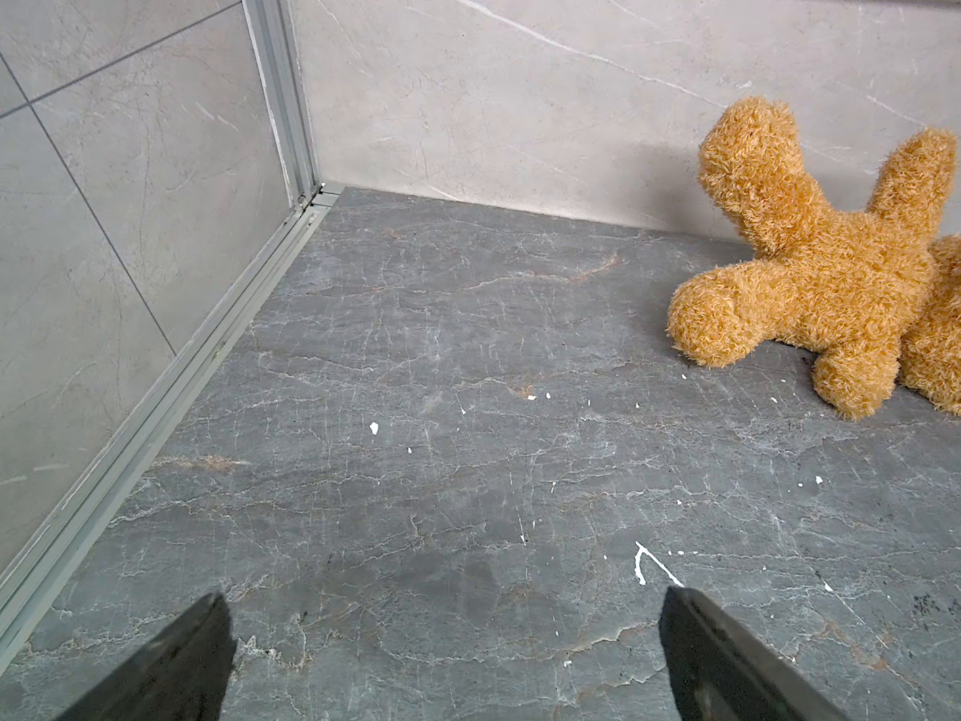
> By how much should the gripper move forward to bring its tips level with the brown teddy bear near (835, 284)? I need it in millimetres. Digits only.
288
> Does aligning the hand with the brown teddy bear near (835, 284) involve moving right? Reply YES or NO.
YES
